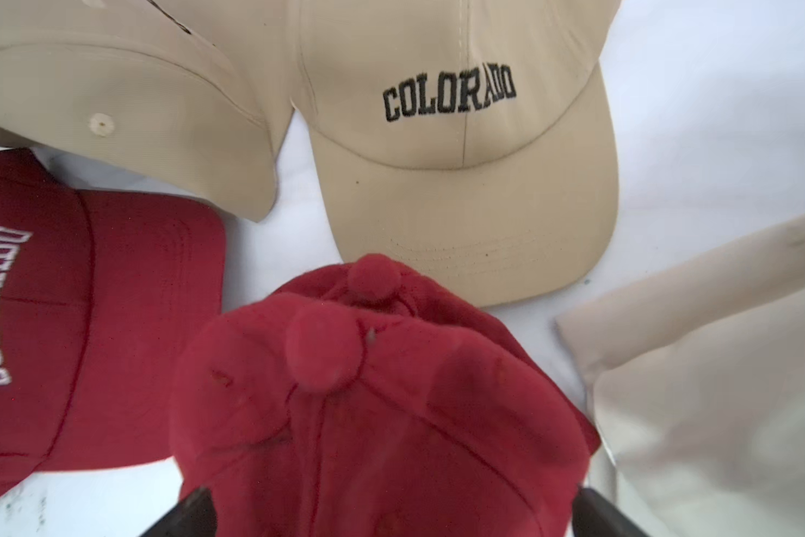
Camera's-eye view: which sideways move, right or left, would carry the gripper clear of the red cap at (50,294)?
right
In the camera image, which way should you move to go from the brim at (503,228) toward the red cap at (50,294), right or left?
left
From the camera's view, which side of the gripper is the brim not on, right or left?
left
